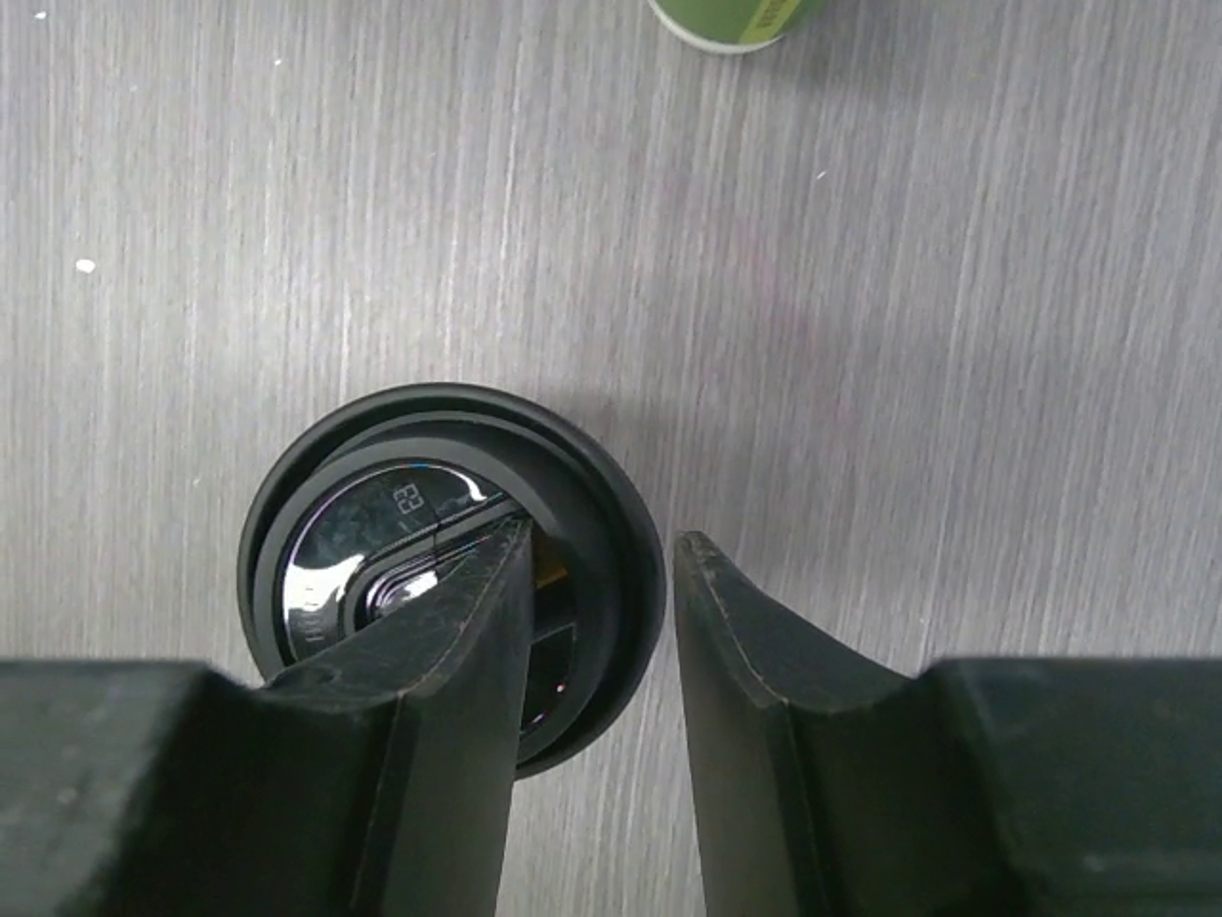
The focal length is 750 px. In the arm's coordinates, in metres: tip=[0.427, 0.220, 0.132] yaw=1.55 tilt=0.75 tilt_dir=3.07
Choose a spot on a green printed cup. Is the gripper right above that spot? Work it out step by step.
Green printed cup: at (749, 29)
Going straight down, the gripper lands at: (599, 547)
Error right in the picture ≈ 0.045 m
Error up in the picture ≈ 0.135 m
Picture right, in the arm's axes = (cos(yaw), sin(yaw)) = (cos(1.55), sin(1.55)) = (0.021, 1.000)
Picture up, in the arm's axes = (-sin(yaw), cos(yaw)) = (-1.000, 0.021)
Move = error right × picture right + error up × picture up = 0.045 × (0.021, 1.000) + 0.135 × (-1.000, 0.021) = (-0.134, 0.048) m
New position = tip + move = (0.427, 0.220) + (-0.134, 0.048) = (0.293, 0.268) m
Length of the move = √((-0.134)² + 0.048²) = 0.142 m
Lined up (within 0.02 m)? 0.142 ≥ 0.02, so no
